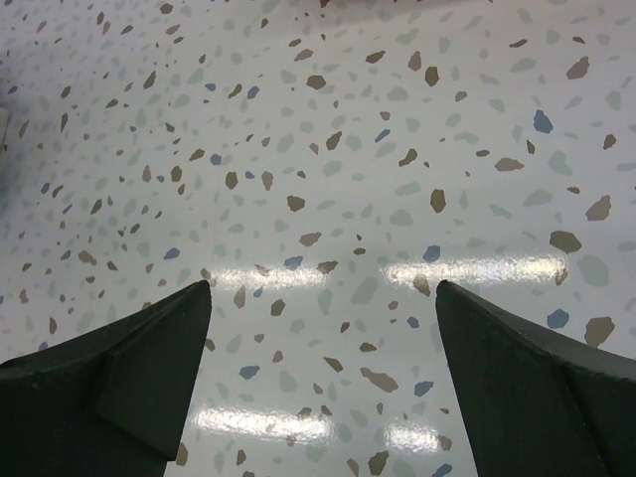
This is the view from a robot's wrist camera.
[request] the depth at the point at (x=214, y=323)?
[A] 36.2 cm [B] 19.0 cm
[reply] [A]
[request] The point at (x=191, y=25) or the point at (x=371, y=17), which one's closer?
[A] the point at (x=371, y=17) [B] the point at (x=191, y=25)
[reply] [A]
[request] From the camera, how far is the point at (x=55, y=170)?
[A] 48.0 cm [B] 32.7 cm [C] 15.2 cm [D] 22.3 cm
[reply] [A]
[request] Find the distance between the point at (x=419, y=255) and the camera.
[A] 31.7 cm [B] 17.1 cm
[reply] [A]
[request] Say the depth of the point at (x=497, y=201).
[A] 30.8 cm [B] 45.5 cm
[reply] [A]
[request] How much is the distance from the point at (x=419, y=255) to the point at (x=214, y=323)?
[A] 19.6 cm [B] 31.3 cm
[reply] [A]
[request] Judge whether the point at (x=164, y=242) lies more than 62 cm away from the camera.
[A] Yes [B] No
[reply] [B]
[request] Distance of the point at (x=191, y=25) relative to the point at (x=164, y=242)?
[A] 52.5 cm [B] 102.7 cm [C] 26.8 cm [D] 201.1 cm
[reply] [C]
